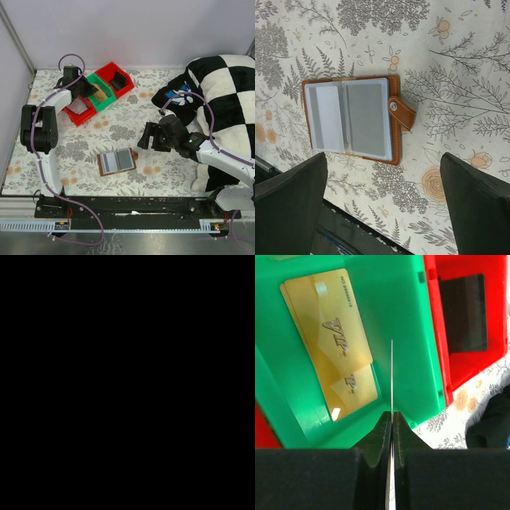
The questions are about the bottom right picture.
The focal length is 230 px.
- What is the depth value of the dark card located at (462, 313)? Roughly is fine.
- 24 centimetres
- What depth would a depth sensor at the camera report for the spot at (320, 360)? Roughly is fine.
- 19 centimetres
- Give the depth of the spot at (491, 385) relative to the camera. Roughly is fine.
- 41 centimetres
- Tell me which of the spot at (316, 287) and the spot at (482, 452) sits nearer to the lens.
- The spot at (482, 452)
